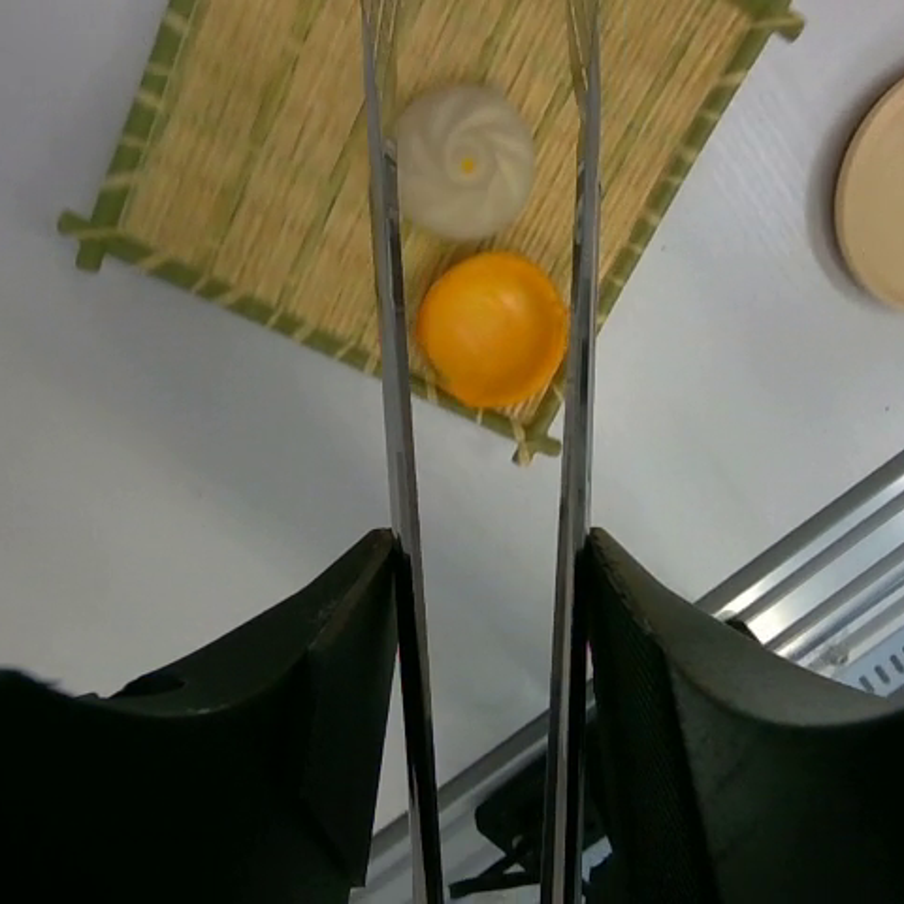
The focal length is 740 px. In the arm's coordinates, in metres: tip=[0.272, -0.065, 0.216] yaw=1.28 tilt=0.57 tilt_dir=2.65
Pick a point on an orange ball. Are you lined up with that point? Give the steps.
Orange ball: pixel (492, 332)
Spot straight below the gripper: (442, 374)
Gap right in the picture ≈ 0.021 m
Gap up in the picture ≈ 0.017 m
Picture right, in the arm's axes = (cos(yaw), sin(yaw)) = (cos(1.28), sin(1.28)) = (0.287, 0.958)
Picture up, in the arm's axes = (-sin(yaw), cos(yaw)) = (-0.958, 0.287)
Move = gap right × picture right + gap up × picture up = 0.021 × (0.287, 0.958) + 0.017 × (-0.958, 0.287) = (-0.010, 0.025) m
New position = tip + move = (0.272, -0.065) + (-0.010, 0.025) = (0.262, -0.040) m
Distance to move = √((-0.010)² + 0.025²) = 0.027 m
Lined up (within 0.02 m)? 0.027 ≥ 0.02, so no
